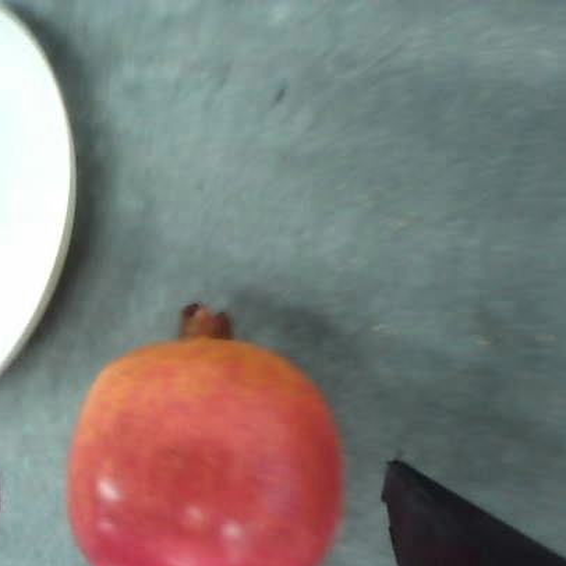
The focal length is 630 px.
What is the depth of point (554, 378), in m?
0.188
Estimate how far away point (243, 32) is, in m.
0.239
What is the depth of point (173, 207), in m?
0.237
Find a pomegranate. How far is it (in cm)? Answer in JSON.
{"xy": [204, 466], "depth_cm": 14.3}
